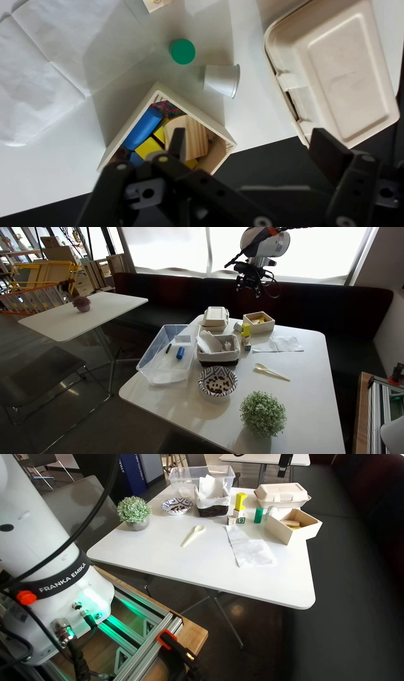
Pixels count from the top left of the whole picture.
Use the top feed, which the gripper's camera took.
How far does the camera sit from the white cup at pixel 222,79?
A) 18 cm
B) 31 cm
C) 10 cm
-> B)
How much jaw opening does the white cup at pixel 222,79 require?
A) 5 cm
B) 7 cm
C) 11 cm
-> A)
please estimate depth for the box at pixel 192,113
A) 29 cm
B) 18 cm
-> A)
